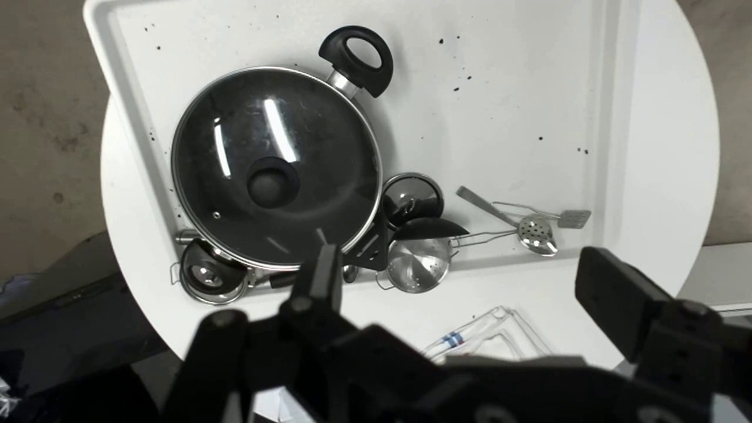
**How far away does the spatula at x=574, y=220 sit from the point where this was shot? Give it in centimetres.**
61.6

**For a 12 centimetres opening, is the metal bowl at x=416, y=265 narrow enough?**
Yep.

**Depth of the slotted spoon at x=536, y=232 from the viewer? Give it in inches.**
23.7

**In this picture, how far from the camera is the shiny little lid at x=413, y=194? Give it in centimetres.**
60.9

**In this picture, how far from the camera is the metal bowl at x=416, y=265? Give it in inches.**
23.2

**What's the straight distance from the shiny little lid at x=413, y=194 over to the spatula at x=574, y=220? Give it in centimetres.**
23.3

